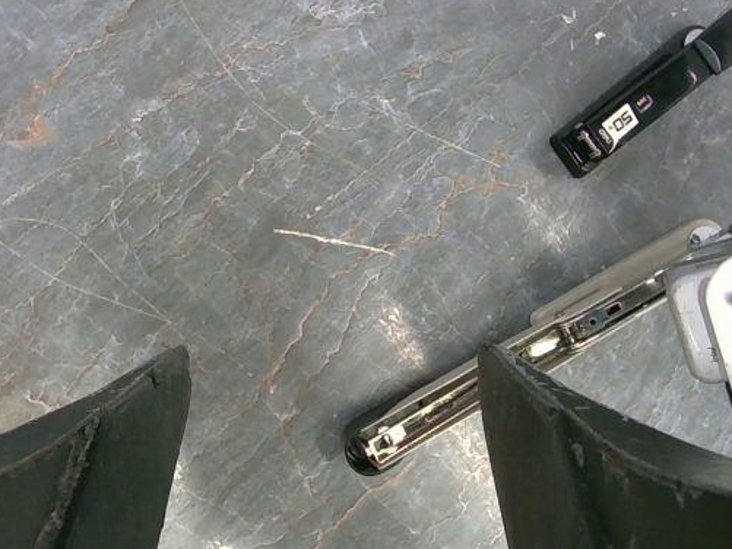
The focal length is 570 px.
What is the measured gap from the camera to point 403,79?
34.7cm

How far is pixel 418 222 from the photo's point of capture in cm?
33.8

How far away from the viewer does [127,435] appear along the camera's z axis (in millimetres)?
103

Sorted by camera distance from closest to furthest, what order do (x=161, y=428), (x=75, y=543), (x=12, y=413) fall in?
(x=75, y=543) < (x=161, y=428) < (x=12, y=413)

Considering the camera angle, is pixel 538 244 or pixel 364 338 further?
pixel 538 244

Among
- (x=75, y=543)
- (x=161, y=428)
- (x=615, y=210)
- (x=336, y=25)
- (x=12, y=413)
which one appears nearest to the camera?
(x=75, y=543)

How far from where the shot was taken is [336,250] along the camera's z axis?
0.323 metres

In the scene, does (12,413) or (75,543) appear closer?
(75,543)

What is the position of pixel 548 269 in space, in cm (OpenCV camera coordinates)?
(11.2, -0.3, 35.7)

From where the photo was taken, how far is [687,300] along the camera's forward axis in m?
0.203

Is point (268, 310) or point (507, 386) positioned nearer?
point (507, 386)

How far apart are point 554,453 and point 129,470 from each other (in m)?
0.077

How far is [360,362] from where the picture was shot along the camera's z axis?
31.9cm

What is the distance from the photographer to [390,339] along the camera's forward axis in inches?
12.81

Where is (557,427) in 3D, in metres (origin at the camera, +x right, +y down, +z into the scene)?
(0.032, 0.025, 0.096)

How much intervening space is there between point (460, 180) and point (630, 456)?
28.3cm

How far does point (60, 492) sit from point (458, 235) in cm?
28.8

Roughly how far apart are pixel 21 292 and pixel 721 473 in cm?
30.1

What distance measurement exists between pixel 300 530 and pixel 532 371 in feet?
0.727

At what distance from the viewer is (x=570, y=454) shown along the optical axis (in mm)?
90

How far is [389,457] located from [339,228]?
0.127 metres

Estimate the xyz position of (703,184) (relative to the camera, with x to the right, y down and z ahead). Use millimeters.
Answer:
(228, -61, 396)

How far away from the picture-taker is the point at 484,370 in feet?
0.473
